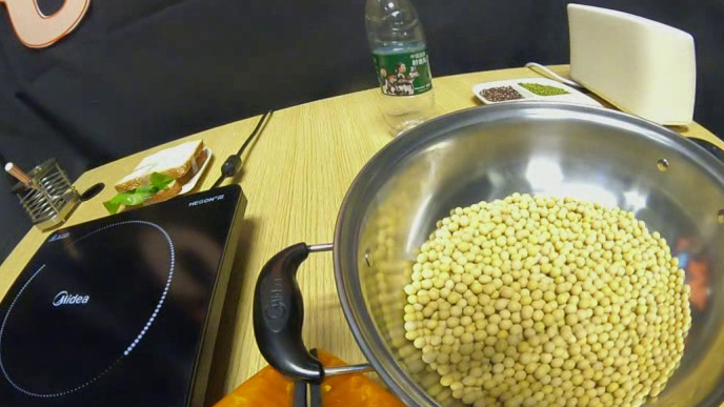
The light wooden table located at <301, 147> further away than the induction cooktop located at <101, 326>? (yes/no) Yes.
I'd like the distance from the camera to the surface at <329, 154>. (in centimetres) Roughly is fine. 41 cm.
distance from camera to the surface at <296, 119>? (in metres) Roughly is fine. 0.53 m.
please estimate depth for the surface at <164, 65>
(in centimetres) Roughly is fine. 53 cm.
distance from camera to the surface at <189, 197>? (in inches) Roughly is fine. 10 in.
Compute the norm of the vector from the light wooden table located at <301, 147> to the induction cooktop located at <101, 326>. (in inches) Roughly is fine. 14 in.
